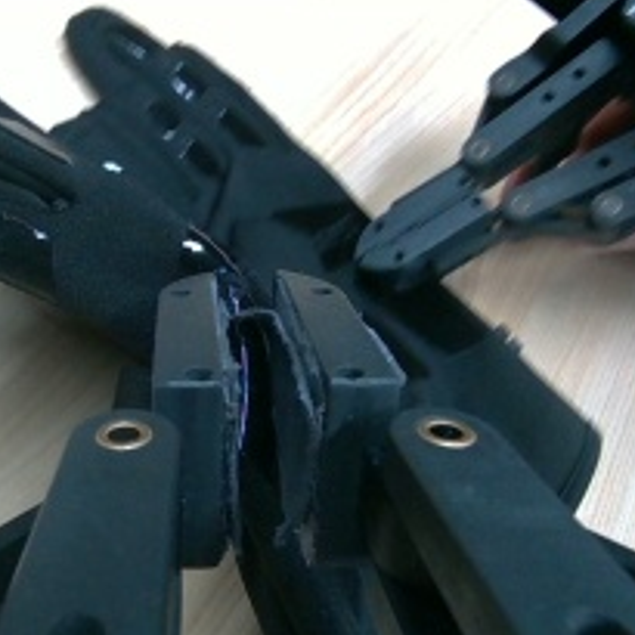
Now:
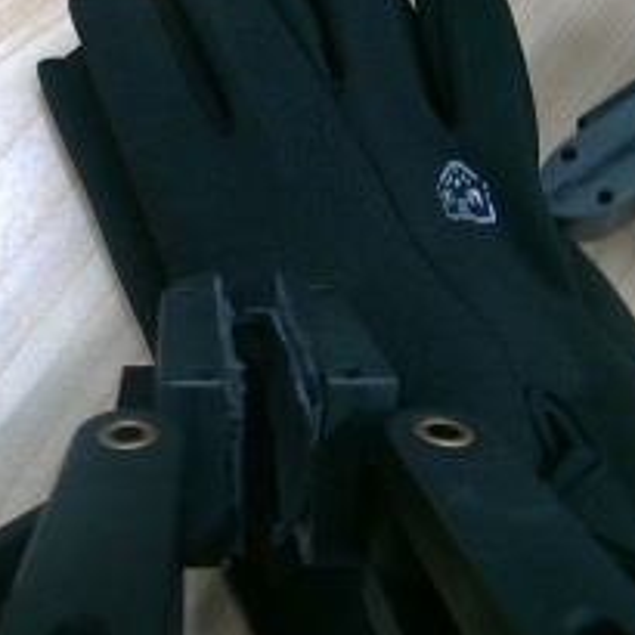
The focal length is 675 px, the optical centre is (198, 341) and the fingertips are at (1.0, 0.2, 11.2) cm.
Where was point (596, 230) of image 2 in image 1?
[394, 280]
